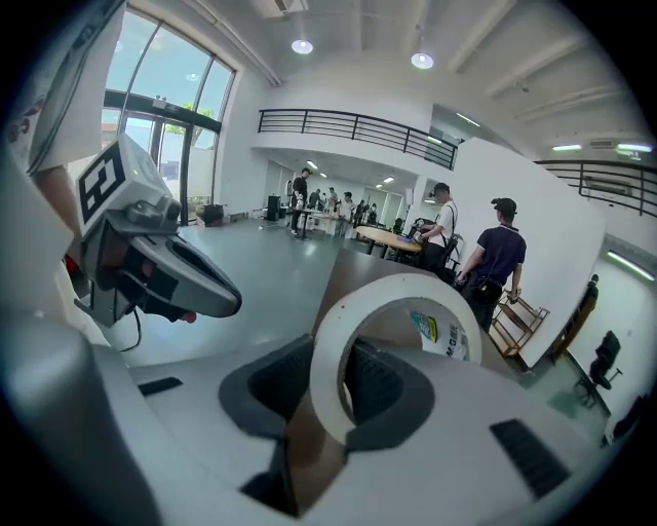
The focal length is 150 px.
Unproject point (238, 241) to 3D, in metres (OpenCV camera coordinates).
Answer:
(-1.967, -0.419, 3.191)

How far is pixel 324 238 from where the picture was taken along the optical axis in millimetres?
4731

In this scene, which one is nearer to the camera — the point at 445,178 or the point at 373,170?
the point at 445,178

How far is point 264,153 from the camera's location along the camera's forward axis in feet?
16.304

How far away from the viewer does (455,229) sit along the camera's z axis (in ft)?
10.099

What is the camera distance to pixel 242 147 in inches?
152.58

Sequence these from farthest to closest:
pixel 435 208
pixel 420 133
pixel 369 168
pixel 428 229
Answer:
pixel 435 208 > pixel 369 168 > pixel 420 133 > pixel 428 229

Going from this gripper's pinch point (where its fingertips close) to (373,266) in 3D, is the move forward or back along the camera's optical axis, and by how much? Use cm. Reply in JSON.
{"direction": "forward", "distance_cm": 89.7}

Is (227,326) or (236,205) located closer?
(227,326)

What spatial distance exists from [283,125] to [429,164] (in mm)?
4539

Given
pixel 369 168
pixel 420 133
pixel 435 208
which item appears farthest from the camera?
pixel 435 208

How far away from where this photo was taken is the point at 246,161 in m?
4.336

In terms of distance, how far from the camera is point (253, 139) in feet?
13.362

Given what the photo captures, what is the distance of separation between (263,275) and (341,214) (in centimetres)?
342.7

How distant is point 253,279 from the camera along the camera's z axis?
6.906ft

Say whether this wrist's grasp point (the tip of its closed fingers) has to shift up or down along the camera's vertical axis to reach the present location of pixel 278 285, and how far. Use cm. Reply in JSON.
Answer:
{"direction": "down", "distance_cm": 29.6}

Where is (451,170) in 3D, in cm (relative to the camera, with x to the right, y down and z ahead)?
(374.2, -272.0, 350.2)

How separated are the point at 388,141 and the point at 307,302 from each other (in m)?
4.739

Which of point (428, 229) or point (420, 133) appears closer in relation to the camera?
point (428, 229)

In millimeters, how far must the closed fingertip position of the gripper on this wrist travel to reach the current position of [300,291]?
2082

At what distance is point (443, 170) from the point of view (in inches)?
133.67

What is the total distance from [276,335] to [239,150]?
5.286 meters

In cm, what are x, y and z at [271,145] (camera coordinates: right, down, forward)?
(-173.2, -364.1, 407.8)

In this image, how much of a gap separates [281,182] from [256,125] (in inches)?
121.15

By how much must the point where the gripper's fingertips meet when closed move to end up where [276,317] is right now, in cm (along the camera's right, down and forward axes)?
(-54.0, 57.7, 149.4)

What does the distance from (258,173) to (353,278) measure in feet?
20.184

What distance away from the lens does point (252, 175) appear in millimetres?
4867
